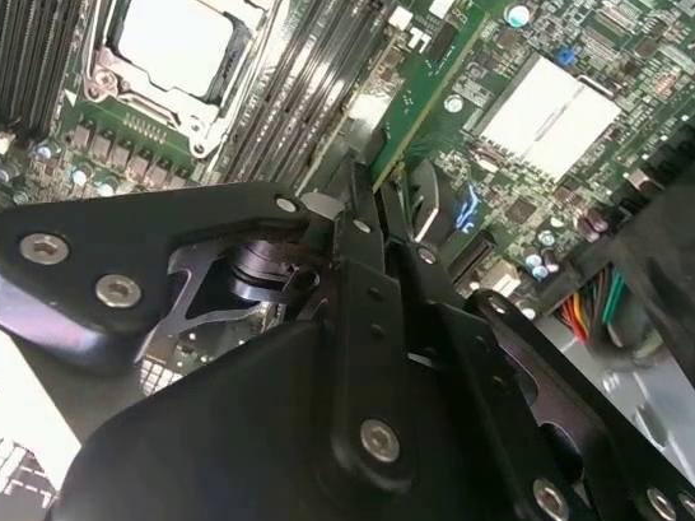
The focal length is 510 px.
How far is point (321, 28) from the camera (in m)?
0.214
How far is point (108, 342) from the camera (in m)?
0.069
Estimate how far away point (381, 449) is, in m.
0.064
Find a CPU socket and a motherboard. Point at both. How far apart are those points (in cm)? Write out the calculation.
CPU socket: pixel (186, 24), depth ≈ 21.3 cm
Motherboard: pixel (523, 56), depth ≈ 21.4 cm
Gap in the image plane ≈ 14.4 cm
Depth gap = 21.4 − 21.3 = 0.1 cm
Distance = √(gap in the image plane² + depth gap²) = √(14.4² + 0.1²) = 14.4 cm
